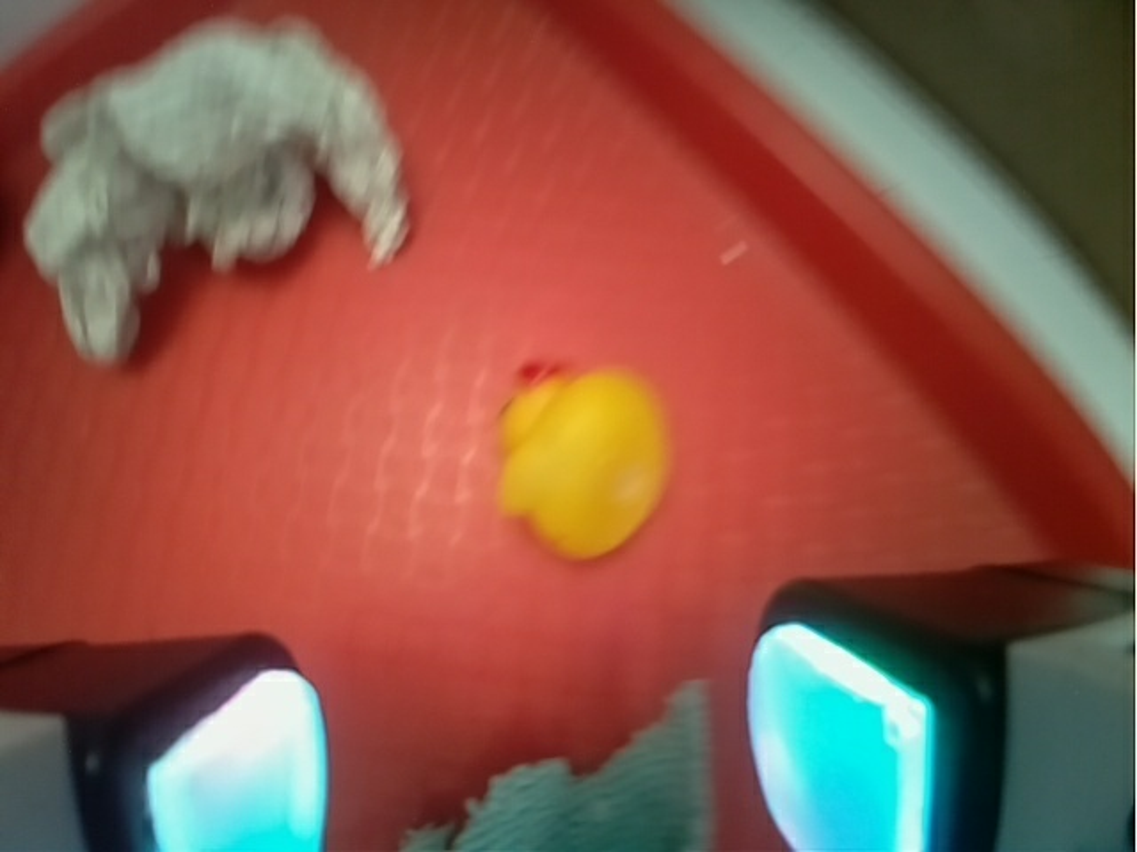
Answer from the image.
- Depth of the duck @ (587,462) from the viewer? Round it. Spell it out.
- ten centimetres
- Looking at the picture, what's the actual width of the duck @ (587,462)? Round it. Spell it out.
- three centimetres
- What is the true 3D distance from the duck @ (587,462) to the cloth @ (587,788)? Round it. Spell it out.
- six centimetres
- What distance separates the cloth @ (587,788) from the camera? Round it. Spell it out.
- ten centimetres
